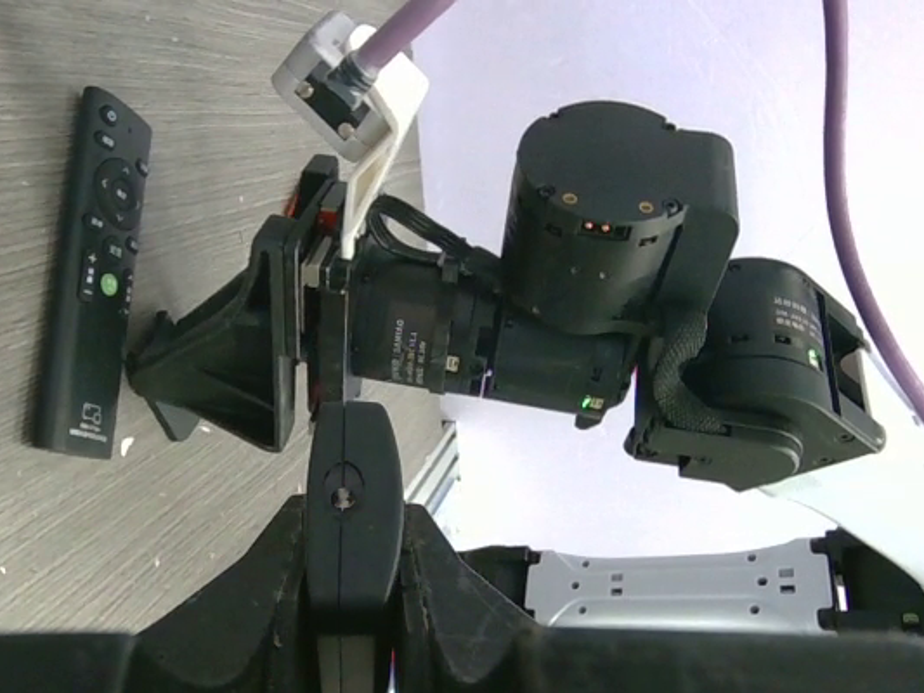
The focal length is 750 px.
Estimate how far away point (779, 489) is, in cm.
31.6
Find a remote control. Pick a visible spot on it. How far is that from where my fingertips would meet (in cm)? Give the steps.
Where the fingertips would meet: at (348, 510), depth ≈ 14.9 cm
Remote control: at (106, 163), depth ≈ 30.7 cm
Forward = object depth − fingertip depth = 30.7 − 14.9 = 15.8 cm
Right of the fingertips ≈ -10.3 cm
Down from the fingertips ≈ -12.3 cm
Distance = √(forward² + right² + down²) = √(15.8² + (-10.3)² + (-12.3)²) = 22.5 cm
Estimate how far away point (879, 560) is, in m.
0.42
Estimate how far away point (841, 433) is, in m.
0.27
